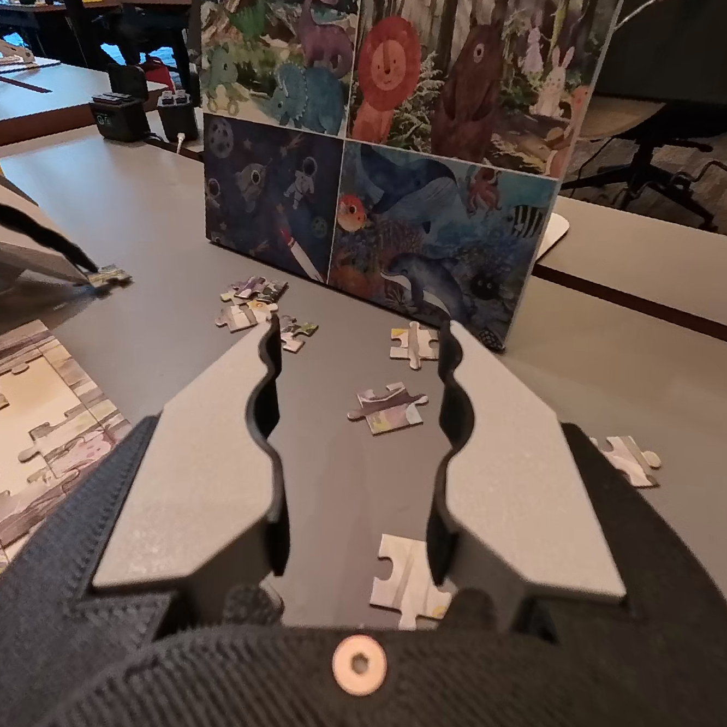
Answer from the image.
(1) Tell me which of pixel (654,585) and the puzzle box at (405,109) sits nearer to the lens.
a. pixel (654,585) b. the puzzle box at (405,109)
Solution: a
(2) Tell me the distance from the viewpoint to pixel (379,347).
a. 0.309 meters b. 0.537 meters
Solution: a
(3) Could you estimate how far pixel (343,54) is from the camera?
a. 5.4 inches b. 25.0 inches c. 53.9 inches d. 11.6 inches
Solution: d
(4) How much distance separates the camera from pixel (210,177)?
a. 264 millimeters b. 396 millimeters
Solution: b
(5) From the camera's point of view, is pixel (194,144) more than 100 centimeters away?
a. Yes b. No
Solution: b
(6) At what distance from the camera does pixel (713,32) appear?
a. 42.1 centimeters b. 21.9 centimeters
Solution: b
